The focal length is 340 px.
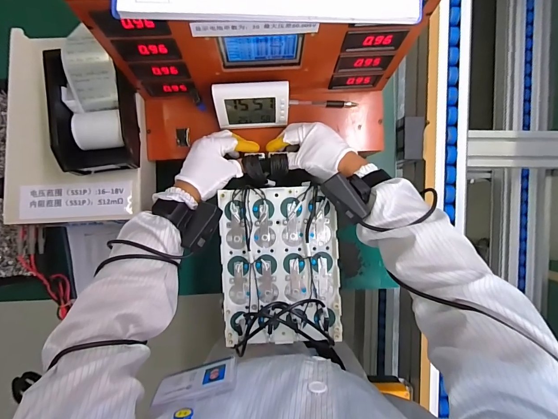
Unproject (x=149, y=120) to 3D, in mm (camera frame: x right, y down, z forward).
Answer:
(-220, -151, 570)

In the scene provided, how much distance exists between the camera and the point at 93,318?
35.4cm

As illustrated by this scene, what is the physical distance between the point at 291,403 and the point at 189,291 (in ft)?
1.155

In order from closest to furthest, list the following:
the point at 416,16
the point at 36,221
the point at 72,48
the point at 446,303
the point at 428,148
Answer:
the point at 416,16
the point at 446,303
the point at 72,48
the point at 36,221
the point at 428,148

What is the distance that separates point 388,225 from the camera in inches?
16.90

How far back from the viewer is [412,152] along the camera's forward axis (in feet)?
2.100

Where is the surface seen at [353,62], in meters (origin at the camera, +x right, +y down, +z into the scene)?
(0.107, -0.210, 0.490)

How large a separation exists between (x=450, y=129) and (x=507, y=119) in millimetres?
542

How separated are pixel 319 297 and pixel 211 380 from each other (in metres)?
0.198

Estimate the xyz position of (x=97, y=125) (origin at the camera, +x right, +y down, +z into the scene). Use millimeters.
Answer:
(-274, -127, 505)

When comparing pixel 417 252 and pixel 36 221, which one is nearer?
pixel 417 252

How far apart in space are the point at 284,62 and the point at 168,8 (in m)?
0.191

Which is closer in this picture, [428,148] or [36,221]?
[36,221]

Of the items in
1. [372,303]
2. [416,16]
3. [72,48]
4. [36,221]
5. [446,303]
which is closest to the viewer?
[416,16]

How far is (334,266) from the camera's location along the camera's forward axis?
51.2 centimetres

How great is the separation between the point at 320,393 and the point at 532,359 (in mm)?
196

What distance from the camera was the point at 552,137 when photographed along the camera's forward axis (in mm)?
850

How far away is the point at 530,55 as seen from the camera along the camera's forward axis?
1.013 metres

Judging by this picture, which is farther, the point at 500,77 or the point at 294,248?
the point at 500,77

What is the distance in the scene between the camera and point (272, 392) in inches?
14.33

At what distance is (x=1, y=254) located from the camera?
603mm

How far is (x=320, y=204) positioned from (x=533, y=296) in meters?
0.916

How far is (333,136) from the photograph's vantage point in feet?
1.645
